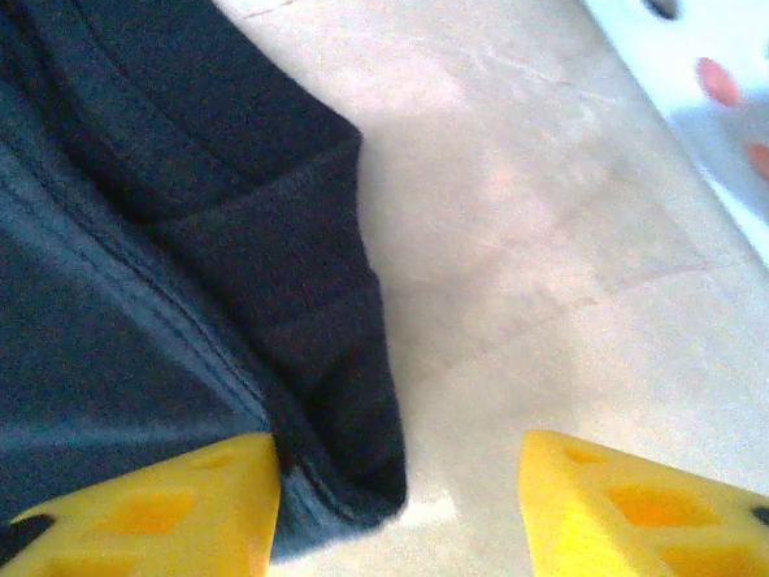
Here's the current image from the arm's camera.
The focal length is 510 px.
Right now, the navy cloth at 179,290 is 0.050 m from the gripper tips.
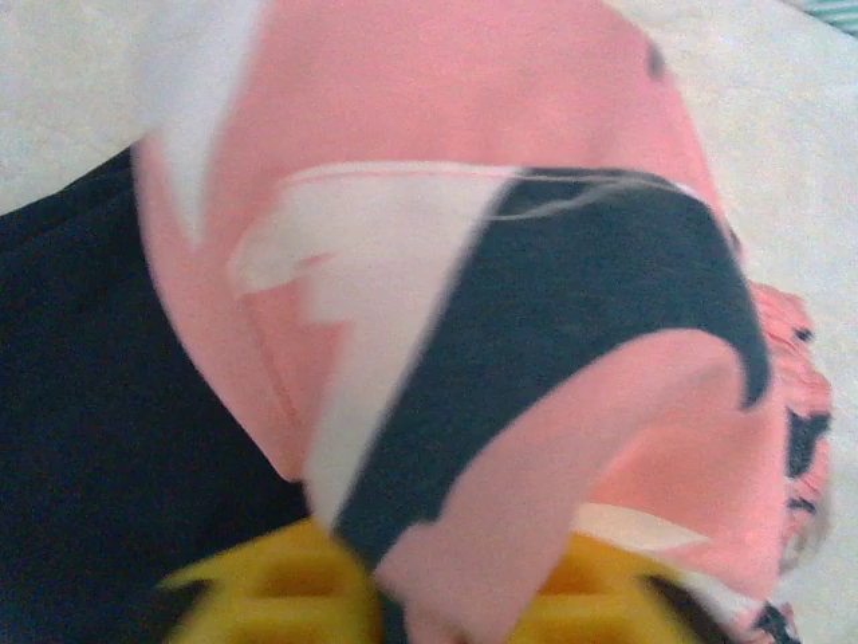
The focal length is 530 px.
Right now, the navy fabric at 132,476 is 0.138 m from the gripper tips.
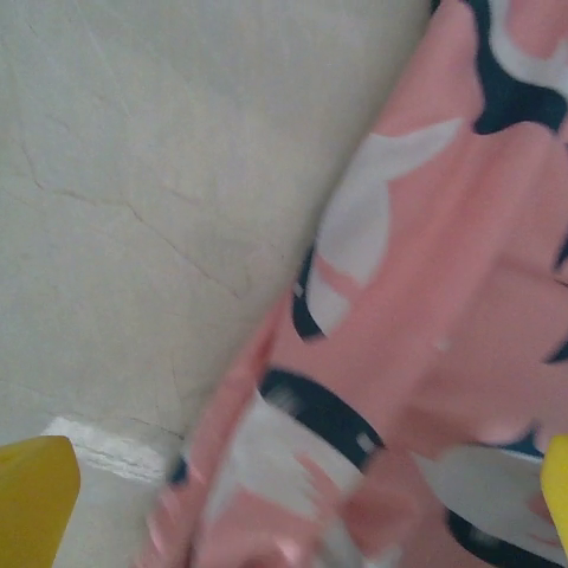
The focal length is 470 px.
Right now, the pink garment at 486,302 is 0.147 m from the gripper tips.
